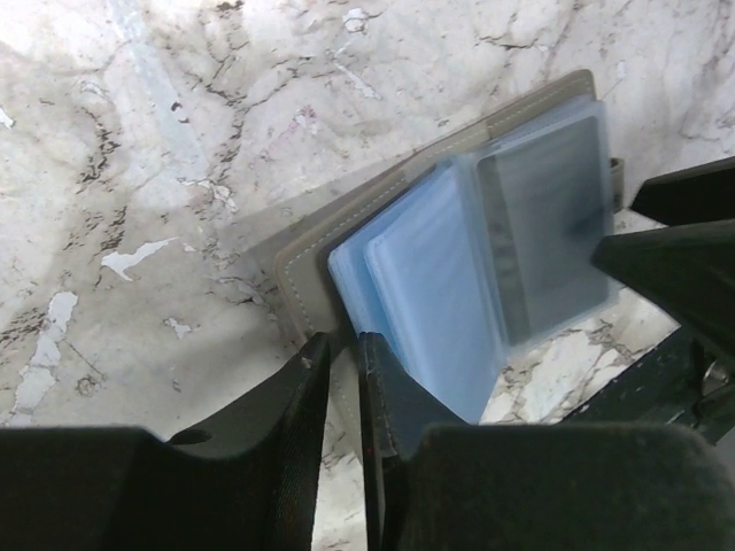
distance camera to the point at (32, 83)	12 centimetres
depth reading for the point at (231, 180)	15 centimetres
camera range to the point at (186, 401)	16 centimetres
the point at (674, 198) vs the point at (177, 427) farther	the point at (674, 198)
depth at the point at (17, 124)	12 centimetres
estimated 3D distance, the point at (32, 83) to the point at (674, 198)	22 centimetres
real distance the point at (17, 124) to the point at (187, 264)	5 centimetres
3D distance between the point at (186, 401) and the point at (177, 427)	1 centimetre
